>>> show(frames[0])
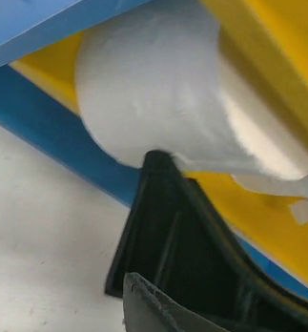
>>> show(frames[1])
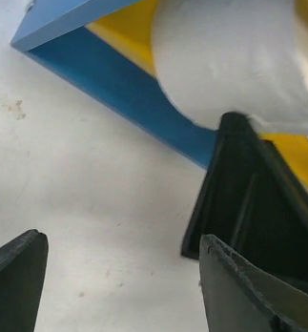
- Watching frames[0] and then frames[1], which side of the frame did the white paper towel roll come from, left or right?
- left
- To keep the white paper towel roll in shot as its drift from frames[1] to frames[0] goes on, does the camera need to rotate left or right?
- left
